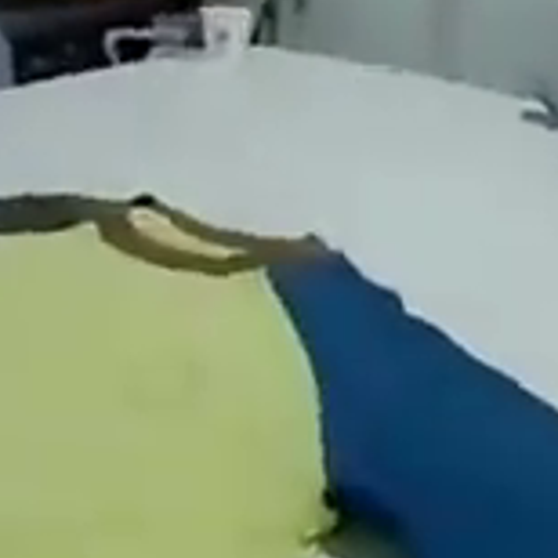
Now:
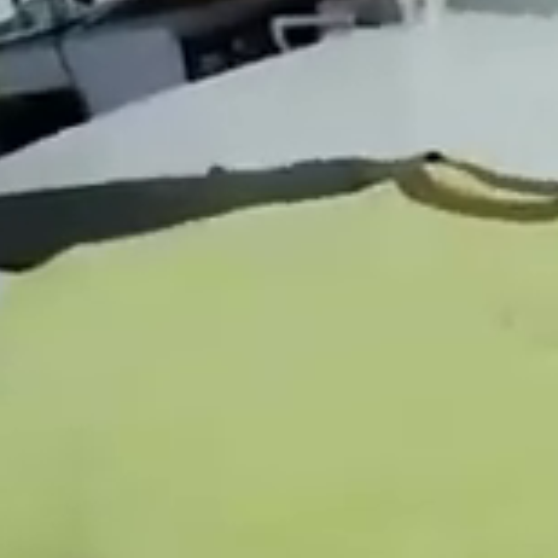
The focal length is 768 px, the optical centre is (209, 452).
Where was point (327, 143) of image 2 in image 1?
[69, 173]
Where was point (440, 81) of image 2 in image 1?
[205, 120]
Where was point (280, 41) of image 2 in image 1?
[111, 52]
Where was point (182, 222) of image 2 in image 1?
out of view
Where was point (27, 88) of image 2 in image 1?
out of view
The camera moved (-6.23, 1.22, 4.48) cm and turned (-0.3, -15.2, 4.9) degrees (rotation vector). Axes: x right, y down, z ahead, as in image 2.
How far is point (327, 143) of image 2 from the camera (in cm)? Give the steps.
Same point in image 1: (69, 173)
Lens distortion: too large to triangulate
Depth ≈ 51.5 cm
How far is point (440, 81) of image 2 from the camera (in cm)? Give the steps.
Same point in image 1: (205, 120)
Lens distortion: too large to triangulate
Depth ≈ 62.7 cm
